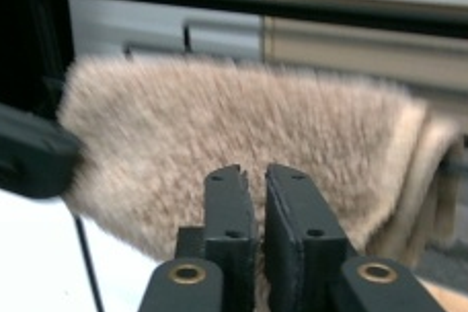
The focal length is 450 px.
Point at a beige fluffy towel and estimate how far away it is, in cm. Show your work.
Pixel: (171, 118)
Opposite edges: (84, 157), (437, 163)
Span in the image = sqrt((437 - 84)^2 + (163 - 157)^2) = 353 px
Actual span ≈ 11.4 cm
Distance from the camera = focal length * actual span / span in the image = 450 * 11.4 / 353 = 14.5 cm
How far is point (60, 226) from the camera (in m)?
0.521
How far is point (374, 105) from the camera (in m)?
0.120
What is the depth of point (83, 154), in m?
0.162
